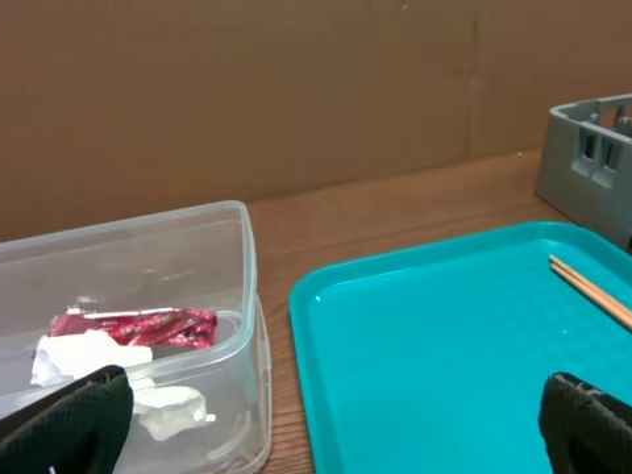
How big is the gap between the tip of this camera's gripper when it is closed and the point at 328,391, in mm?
222

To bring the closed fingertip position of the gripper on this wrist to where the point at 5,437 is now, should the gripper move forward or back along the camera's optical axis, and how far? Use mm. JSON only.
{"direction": "back", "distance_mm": 31}

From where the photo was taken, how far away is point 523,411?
26.5 centimetres

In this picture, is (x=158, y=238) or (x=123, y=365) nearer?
(x=123, y=365)

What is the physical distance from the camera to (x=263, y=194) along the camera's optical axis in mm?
615

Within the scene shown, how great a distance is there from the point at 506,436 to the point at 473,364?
59mm

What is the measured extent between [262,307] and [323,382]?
0.110 m

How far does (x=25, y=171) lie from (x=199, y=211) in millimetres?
349

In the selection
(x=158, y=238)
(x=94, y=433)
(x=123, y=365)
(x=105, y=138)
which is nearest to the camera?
(x=94, y=433)

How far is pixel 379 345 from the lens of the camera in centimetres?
33.3

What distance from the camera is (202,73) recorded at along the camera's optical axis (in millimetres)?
527

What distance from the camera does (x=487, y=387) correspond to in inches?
11.21

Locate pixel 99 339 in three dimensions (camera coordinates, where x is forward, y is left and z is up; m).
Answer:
(0.304, 0.150, -0.071)

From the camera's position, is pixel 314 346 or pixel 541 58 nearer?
pixel 314 346

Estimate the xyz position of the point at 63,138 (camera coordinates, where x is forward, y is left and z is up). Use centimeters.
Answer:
(54.3, 31.2, 12.1)

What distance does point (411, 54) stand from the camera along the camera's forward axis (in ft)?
1.807

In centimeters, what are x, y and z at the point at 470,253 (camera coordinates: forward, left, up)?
(41.7, -15.4, -1.6)

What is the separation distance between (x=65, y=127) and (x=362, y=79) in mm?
375

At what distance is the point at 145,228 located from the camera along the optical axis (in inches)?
13.71

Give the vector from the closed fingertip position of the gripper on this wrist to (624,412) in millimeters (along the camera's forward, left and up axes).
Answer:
(-25, -49, 4)

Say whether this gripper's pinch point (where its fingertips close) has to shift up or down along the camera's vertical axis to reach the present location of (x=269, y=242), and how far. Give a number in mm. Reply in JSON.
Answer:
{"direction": "up", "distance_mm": 27}

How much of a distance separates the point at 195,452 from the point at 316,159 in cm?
42.7

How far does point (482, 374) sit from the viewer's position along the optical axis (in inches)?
11.61

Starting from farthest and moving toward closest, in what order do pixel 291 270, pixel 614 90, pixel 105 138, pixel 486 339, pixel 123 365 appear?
pixel 614 90 → pixel 105 138 → pixel 291 270 → pixel 486 339 → pixel 123 365

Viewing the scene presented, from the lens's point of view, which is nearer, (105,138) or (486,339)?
(486,339)

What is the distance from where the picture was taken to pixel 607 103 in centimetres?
48.4

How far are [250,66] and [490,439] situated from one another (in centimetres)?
47.1
